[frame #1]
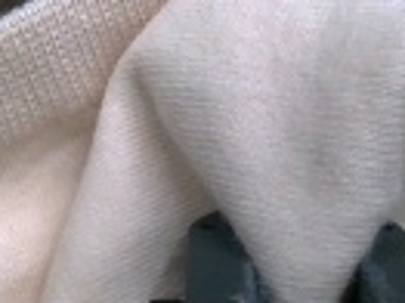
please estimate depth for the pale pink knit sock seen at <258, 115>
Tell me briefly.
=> The camera is 8.6 centimeters from the pale pink knit sock seen at <258, 115>.
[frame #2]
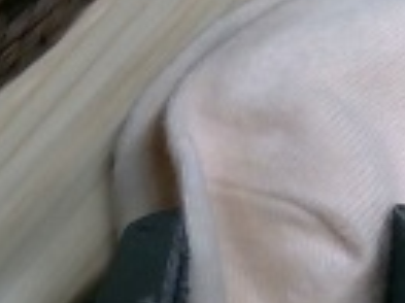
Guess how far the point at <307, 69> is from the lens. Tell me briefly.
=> 11.3 centimeters from the camera.
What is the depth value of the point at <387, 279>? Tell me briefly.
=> 9.3 centimeters from the camera.
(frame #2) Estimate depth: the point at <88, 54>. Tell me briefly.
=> It's 14.3 centimeters away.
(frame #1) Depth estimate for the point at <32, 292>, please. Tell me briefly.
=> The camera is 10.0 centimeters from the point at <32, 292>.
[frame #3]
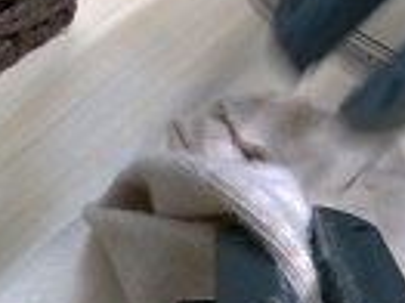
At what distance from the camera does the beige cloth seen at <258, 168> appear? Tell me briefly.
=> About 11.4 centimeters from the camera.
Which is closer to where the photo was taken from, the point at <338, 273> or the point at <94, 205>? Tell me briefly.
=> The point at <338, 273> is closer to the camera.
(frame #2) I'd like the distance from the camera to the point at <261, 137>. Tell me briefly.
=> It's 10.6 centimeters away.
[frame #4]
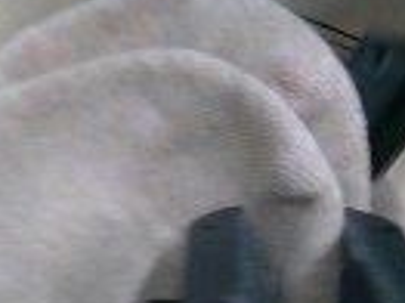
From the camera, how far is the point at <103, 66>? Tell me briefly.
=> 9.5 centimeters from the camera.
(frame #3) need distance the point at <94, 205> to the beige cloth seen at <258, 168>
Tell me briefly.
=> It comes to 6.9 centimeters.
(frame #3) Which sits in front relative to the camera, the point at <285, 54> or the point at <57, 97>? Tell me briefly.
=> Going with the point at <285, 54>.
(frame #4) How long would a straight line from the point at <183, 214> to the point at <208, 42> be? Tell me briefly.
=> Estimated: 2.5 centimeters.
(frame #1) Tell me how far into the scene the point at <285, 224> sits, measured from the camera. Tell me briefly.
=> Close to 8.8 centimeters.
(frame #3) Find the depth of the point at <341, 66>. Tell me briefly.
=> The depth is 25.8 centimeters.
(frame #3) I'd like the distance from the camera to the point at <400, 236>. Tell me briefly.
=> It's about 19.0 centimeters away.
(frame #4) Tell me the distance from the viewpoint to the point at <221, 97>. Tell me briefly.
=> 9.3 centimeters or so.
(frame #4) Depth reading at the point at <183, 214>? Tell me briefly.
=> The depth is 9.6 centimeters.
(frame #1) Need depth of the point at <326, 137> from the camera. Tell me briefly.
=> It's about 8.3 centimeters away.
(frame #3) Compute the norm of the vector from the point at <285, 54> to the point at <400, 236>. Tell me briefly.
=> Best guess: 7.6 centimeters.
